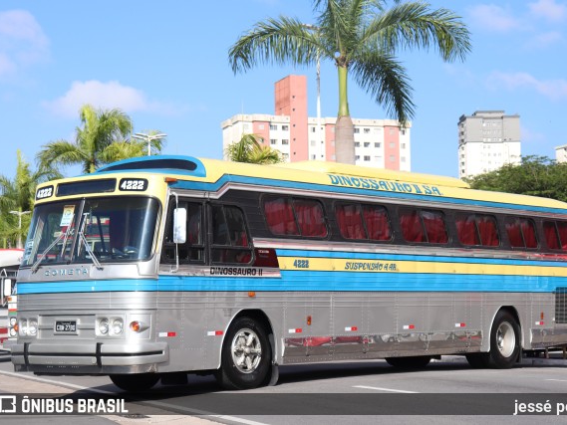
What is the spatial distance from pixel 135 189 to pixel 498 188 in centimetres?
5927

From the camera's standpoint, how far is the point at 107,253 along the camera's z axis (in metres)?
13.8

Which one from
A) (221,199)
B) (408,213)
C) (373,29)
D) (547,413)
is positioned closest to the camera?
(547,413)

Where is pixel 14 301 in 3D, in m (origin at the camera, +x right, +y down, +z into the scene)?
(-7.18, 2.37, 27.64)

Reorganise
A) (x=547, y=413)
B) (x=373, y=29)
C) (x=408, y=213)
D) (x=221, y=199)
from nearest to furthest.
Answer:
(x=547, y=413)
(x=221, y=199)
(x=408, y=213)
(x=373, y=29)

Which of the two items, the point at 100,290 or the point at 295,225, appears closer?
the point at 100,290

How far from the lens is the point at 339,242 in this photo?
17.1 meters

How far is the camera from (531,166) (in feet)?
233

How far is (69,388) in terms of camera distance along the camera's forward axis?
16.5m

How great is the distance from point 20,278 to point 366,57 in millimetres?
13685

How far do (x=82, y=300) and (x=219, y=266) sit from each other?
84.1 inches

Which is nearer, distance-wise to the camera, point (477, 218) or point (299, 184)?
point (299, 184)

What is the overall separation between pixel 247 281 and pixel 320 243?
6.21 ft

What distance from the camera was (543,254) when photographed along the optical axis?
2211cm

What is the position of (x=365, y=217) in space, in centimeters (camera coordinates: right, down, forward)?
(141, 9, 1783)

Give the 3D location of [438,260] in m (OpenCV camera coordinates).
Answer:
(2.92, 0.90, 19.34)

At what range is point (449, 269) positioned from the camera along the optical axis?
19604 mm

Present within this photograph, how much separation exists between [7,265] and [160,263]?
649 inches

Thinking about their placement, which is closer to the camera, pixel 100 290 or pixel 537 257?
pixel 100 290

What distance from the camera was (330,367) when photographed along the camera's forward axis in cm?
2127

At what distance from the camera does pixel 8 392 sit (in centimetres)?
1627

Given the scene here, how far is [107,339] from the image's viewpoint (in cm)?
1350

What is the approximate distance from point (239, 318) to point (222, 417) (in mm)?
3667
